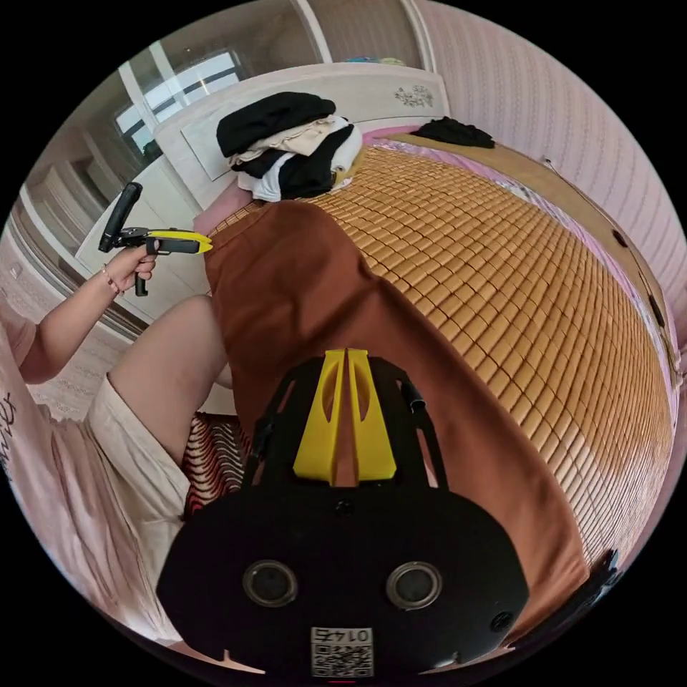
Which has the larger distance to the camera, the surface at x=507, y=372 or the surface at x=451, y=249?
The surface at x=451, y=249 is farther.
the surface at x=516, y=395 vs the surface at x=307, y=457, which is further away
The surface at x=516, y=395 is further away.
Estimate the camera's range to the surface at x=498, y=222. Report lengths in inches. No need to be exact.
About 13 inches from the camera.
